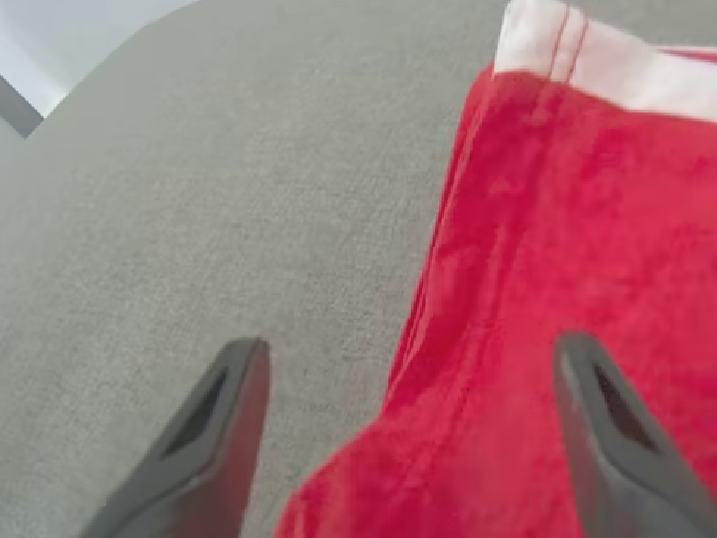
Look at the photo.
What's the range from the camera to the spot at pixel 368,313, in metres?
It's roughly 0.248 m from the lens.

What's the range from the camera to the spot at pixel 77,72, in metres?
It's roughly 1.184 m from the lens.

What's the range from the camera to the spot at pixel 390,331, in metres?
It's roughly 0.237 m from the lens.

